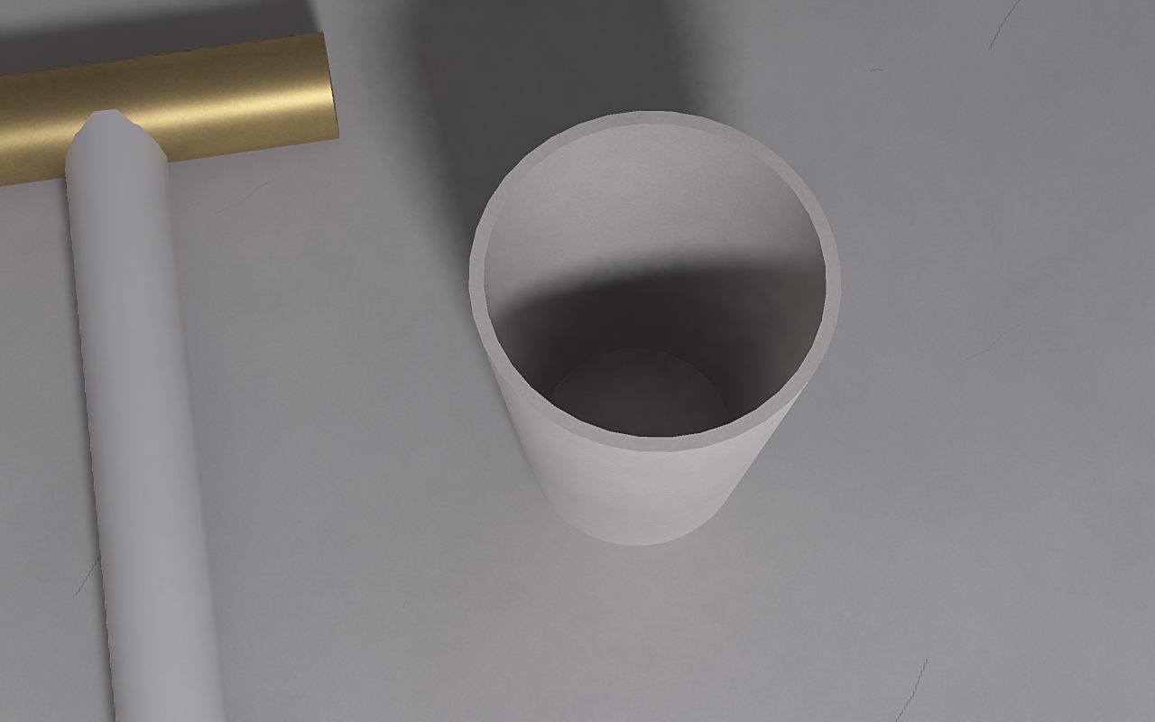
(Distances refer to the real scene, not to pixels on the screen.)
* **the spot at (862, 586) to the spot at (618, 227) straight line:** 10.6 centimetres
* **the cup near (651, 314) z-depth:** 51.9 centimetres
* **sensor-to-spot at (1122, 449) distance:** 53.0 centimetres
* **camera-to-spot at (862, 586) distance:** 51.6 centimetres
